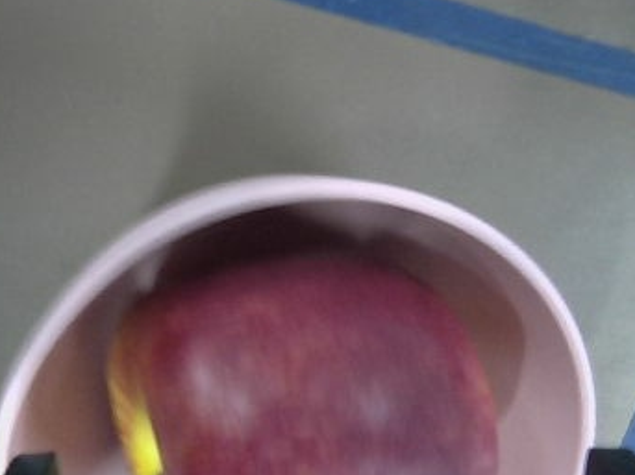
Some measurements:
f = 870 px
Looking at the surface at column 630, row 106 and the surface at column 291, row 272, the camera sits closer to the surface at column 291, row 272.
In this image, the depth of the surface at column 463, row 474 is roughly 17 cm.
A string stretched from the surface at column 473, row 426 to the surface at column 291, row 272 would measure 5 cm.
The surface at column 463, row 474 and the surface at column 337, row 206 are 6 cm apart.
The surface at column 102, row 206 lies at a distance from the surface at column 476, row 377 of about 9 cm.
